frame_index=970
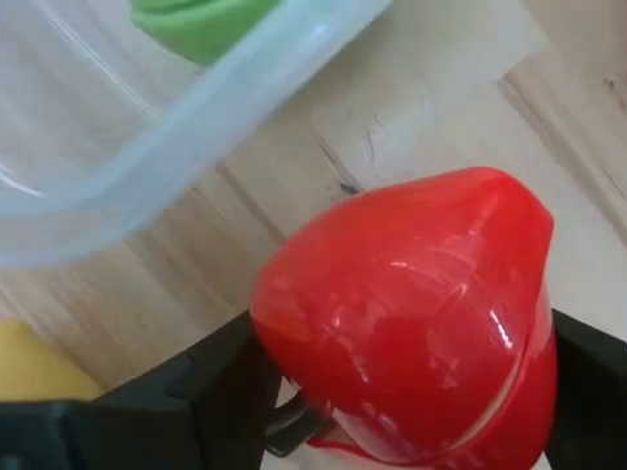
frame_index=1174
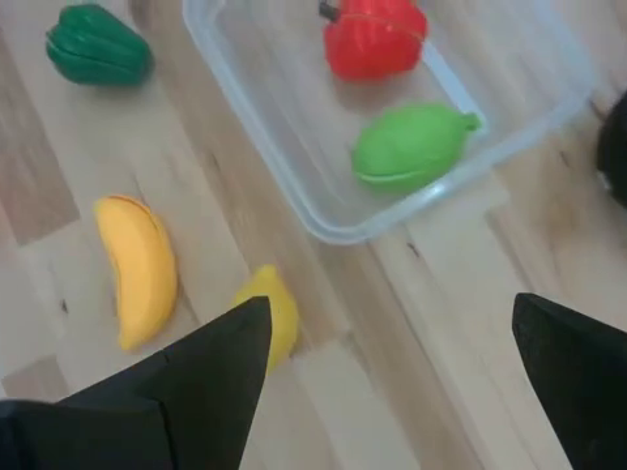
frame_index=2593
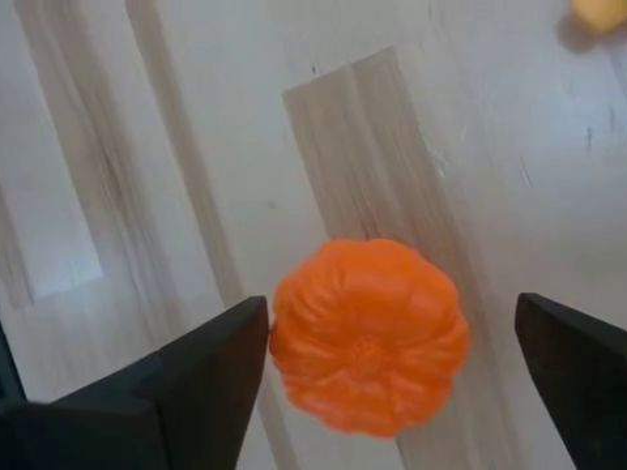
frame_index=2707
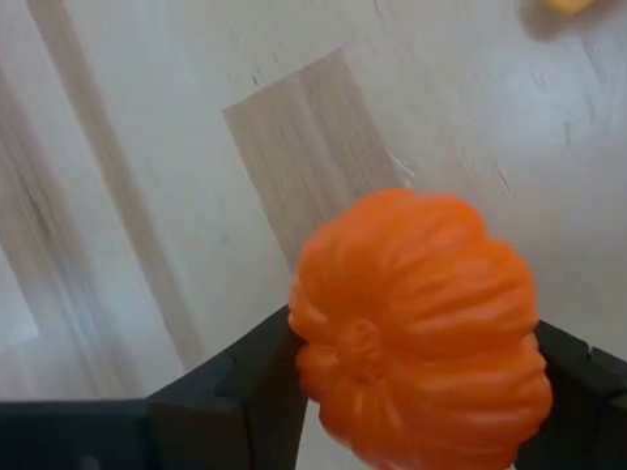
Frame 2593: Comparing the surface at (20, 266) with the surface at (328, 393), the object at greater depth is the surface at (20, 266).
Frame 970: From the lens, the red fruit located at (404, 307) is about 6.3 centimeters away.
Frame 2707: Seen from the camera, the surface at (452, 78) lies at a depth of 10.8 centimeters.
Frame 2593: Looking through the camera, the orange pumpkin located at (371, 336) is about 9.8 centimeters away.
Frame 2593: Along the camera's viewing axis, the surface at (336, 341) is 9.9 centimeters out.
